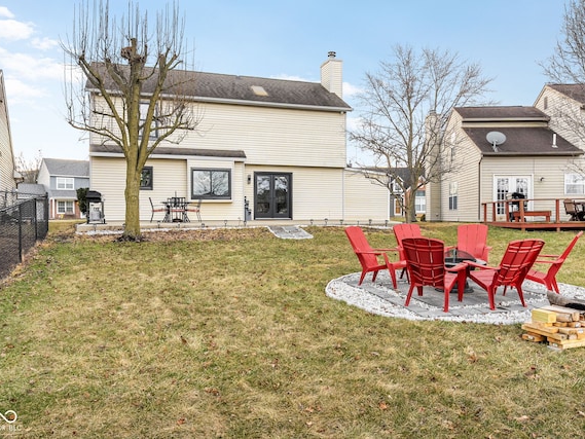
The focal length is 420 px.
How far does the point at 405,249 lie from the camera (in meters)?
6.07

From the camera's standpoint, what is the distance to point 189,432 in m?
3.09

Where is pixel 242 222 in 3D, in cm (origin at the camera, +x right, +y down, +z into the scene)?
(-220, 13, 1836)

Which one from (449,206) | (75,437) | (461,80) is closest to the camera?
(75,437)

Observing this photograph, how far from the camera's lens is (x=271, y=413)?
3.33 metres

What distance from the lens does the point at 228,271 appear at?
8812 mm

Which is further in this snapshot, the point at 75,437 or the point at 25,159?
the point at 25,159

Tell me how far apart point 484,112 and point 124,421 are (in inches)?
1035

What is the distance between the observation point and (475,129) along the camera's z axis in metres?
23.9

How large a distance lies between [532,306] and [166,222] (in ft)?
46.0

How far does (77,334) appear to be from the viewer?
514 cm

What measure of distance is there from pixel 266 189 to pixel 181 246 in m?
8.31

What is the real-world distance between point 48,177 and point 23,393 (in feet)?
168

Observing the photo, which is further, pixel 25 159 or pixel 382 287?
pixel 25 159

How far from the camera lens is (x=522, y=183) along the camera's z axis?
853 inches

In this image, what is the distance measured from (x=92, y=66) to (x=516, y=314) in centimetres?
1301

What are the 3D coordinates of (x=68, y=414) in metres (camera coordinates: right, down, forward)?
(-1.76, 1.53, 3.32)

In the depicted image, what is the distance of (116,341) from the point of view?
492 cm

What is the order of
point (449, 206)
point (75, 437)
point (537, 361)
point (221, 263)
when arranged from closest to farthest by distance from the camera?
1. point (75, 437)
2. point (537, 361)
3. point (221, 263)
4. point (449, 206)

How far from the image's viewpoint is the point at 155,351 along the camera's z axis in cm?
464

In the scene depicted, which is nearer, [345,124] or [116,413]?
[116,413]

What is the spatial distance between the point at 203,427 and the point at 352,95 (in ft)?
66.2

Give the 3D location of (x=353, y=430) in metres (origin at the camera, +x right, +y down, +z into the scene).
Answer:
(0.45, 1.57, 3.10)
